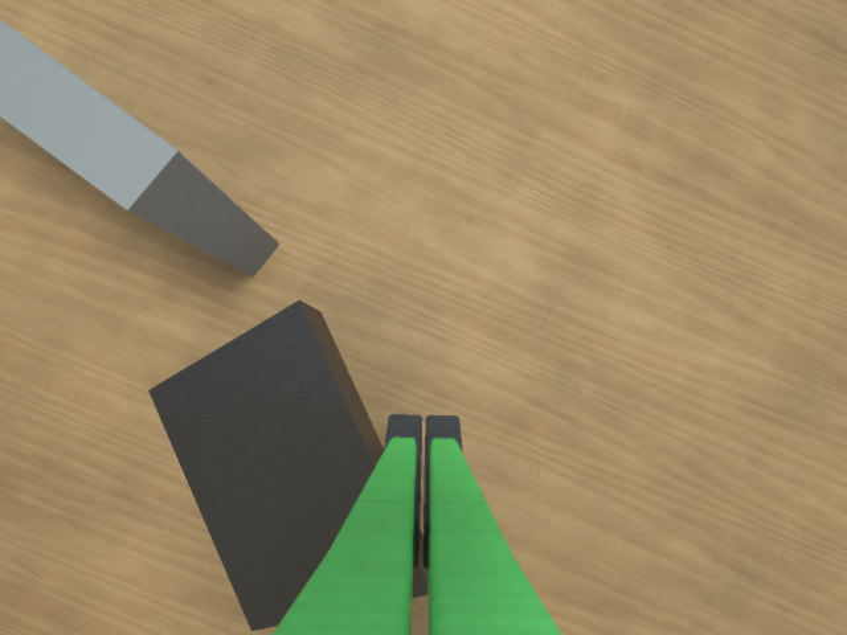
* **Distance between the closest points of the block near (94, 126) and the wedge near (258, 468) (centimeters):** 3.3
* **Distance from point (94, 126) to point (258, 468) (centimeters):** 15.6
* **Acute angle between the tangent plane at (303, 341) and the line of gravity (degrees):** 62
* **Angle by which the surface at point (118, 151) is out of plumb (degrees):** 90
